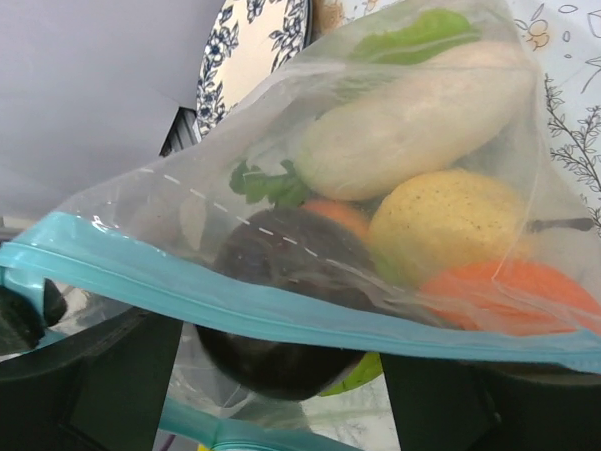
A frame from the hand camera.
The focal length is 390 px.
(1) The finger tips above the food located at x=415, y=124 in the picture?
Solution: Nope.
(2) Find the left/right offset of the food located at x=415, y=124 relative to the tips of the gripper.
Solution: Roughly 69 millimeters to the right.
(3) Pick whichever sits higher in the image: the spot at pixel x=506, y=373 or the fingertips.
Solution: In the image, the fingertips appear higher than the spot at pixel x=506, y=373.
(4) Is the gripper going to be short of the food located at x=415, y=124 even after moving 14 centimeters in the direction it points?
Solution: Nope.
